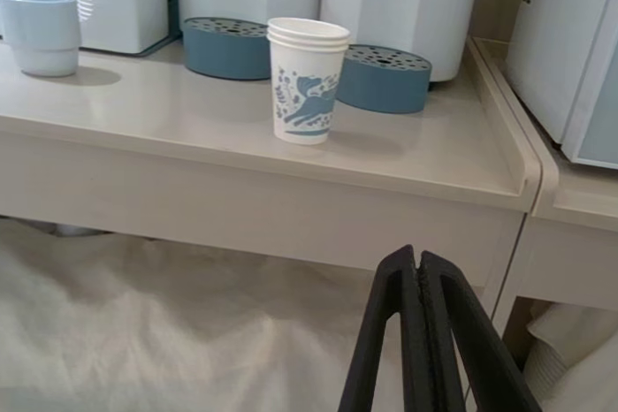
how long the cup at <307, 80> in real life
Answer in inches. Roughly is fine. It's about 4 inches long.
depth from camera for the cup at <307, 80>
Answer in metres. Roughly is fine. The camera is 0.51 metres from the cup at <307, 80>.
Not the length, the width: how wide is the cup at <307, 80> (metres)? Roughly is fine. roughly 0.06 metres
